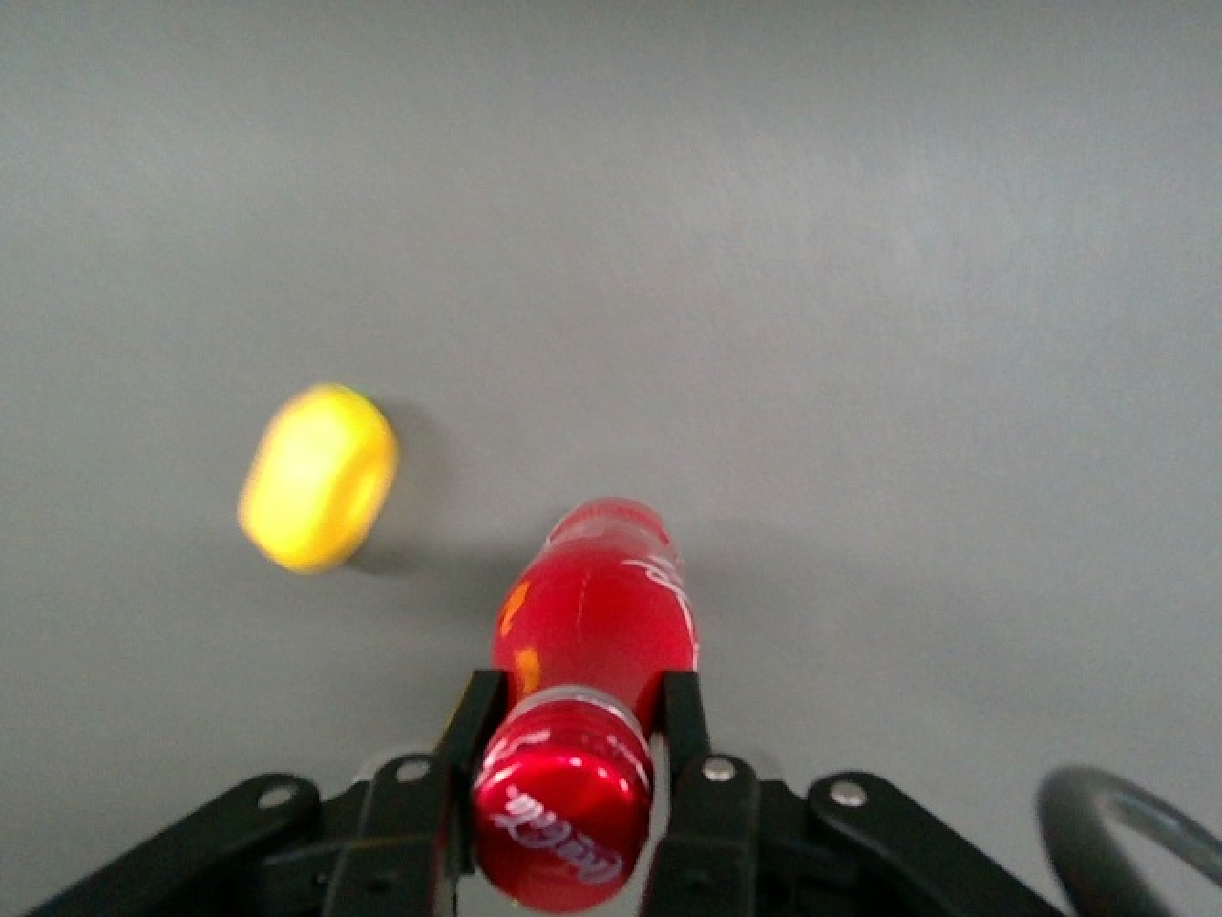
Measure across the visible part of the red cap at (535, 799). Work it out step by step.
True span ≈ 2.5 cm
Edges: (474, 799), (650, 799)
Span in the image = 650 − 474 = 176 px
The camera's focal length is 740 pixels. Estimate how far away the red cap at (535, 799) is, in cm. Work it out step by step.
Distance from the camera = focal length × true span / span in the image = 740 × 2.5 / 176 = 10.5 cm
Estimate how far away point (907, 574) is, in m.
0.33
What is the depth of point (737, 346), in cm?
32.9
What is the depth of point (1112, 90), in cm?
31.0
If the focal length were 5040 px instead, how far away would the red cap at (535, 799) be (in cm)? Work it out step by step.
Distance from the camera = focal length × true span / span in the image = 5040 × 2.5 / 176 = 71.6 cm
